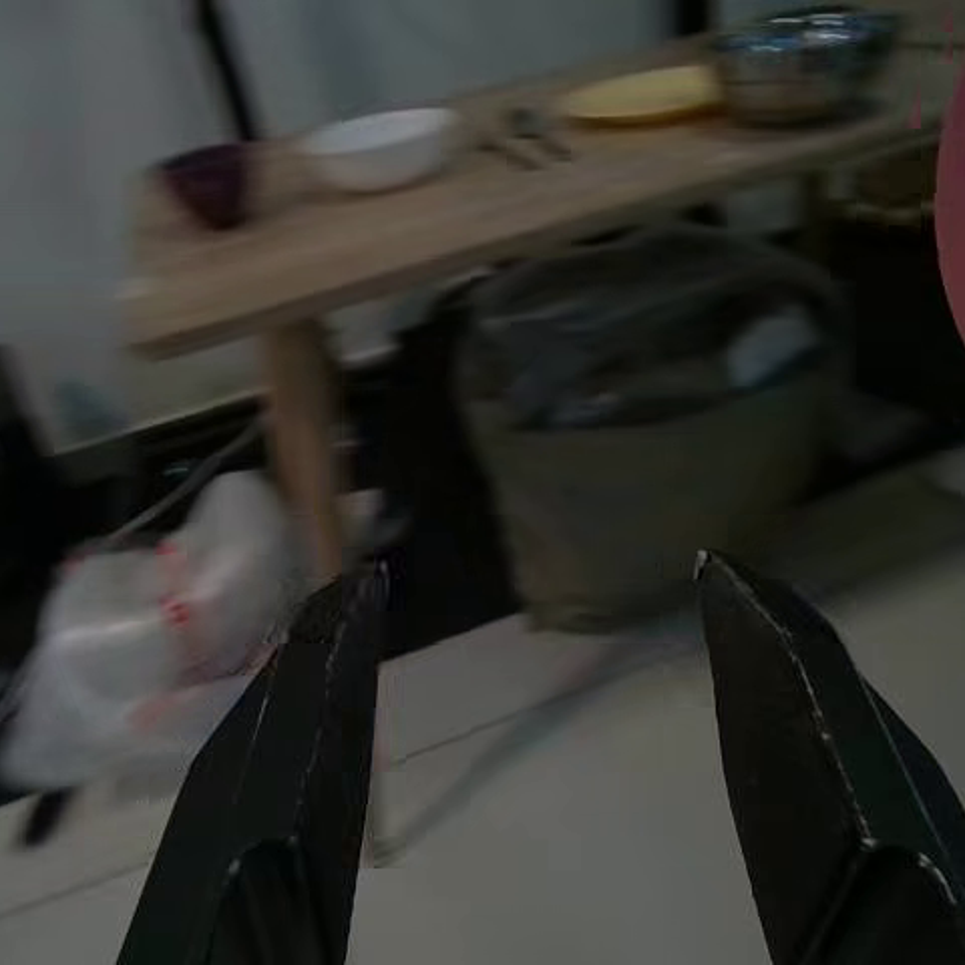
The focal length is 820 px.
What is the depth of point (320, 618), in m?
0.092
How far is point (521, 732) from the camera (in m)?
1.031
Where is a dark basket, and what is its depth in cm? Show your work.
Location: (662, 443)
Opposite edges: (482, 473), (847, 354)
Size in pixels = sqrt((847 - 482)^2 + (473 - 354)^2) = 384 px
Actual size: about 47.4 cm
Distance from the camera = focal length * actual size / size in pixels = 820 * 47.4 / 384 = 101.2 cm
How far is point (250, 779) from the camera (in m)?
0.072
